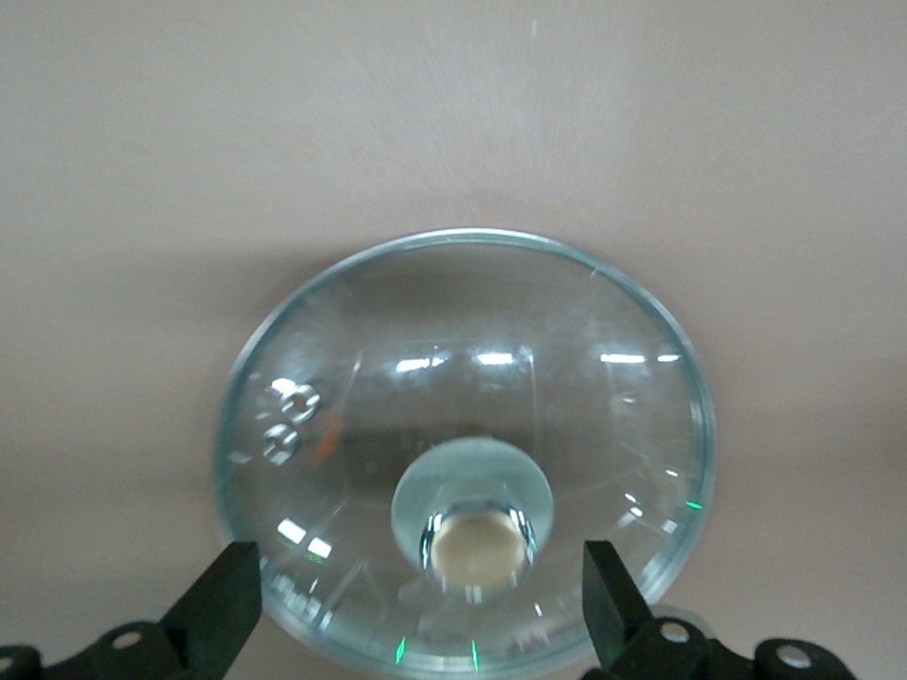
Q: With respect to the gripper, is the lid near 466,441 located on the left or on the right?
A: right
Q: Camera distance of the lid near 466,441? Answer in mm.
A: 255 millimeters
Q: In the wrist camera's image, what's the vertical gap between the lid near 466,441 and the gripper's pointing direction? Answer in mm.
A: up 10 millimeters
